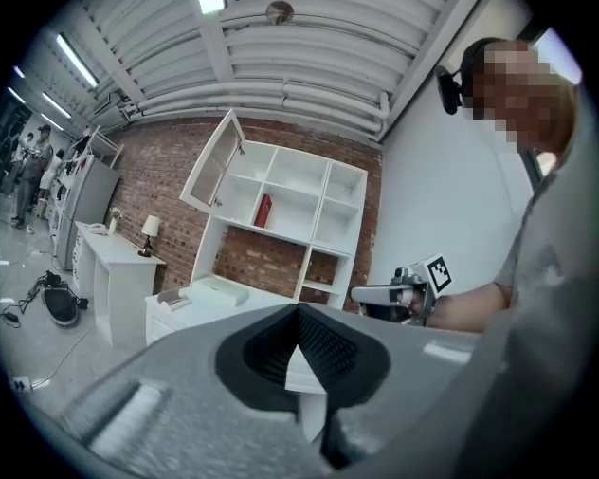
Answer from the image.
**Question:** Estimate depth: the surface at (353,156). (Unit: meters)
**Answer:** About 1.341 m from the camera.

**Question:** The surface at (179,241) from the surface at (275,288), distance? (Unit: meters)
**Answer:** Straight line: 1.016 m.

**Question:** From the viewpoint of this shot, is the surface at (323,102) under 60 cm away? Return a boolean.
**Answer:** False

